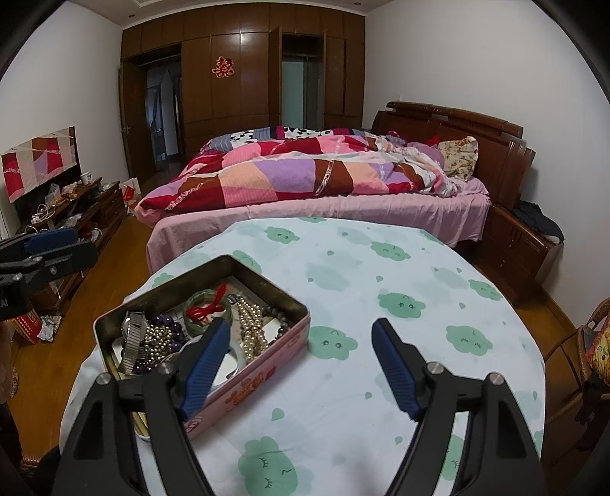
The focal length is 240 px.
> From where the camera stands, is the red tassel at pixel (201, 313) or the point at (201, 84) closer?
red tassel at pixel (201, 313)
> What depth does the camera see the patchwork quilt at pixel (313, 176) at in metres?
0.939
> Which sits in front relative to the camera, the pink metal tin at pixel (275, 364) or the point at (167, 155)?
pink metal tin at pixel (275, 364)
